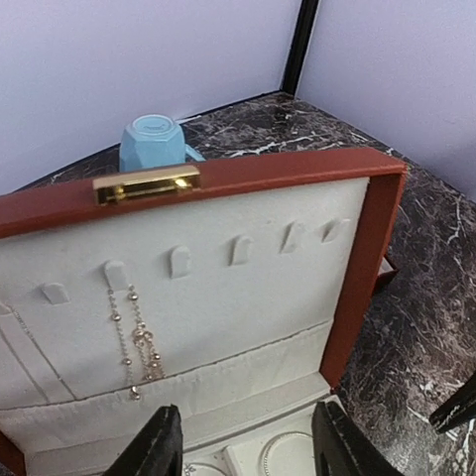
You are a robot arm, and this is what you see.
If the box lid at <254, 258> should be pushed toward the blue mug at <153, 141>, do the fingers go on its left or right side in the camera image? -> right
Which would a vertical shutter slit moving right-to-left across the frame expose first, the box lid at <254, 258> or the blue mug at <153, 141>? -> the box lid
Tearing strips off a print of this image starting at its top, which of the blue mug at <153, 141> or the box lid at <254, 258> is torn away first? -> the blue mug
